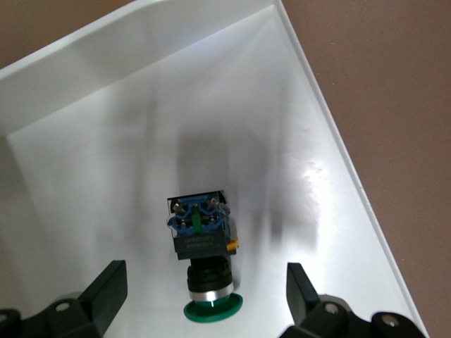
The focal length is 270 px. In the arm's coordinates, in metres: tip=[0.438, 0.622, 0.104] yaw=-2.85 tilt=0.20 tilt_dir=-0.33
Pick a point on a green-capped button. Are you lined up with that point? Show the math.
Green-capped button: pixel (201, 236)
Going straight down, the gripper lands at: (210, 267)
Offset right in the image: about -0.006 m
Offset up in the image: about 0.019 m
Image right, in the arm's axes = (cos(yaw), sin(yaw)) = (cos(-2.85), sin(-2.85)) = (-0.958, -0.287)
Image up, in the arm's axes = (-sin(yaw), cos(yaw)) = (0.287, -0.958)
Move = offset right * image right + offset up * image up = -0.006 * (-0.958, -0.287) + 0.019 * (0.287, -0.958) = (0.011, -0.016) m
Target = tip + move = (0.438, 0.622) + (0.011, -0.016) = (0.449, 0.606) m
Distance to move = sqrt(0.011^2 + (-0.016)^2) = 0.019 m
Lined up (within 0.02 m)? 0.019 < 0.02, so yes
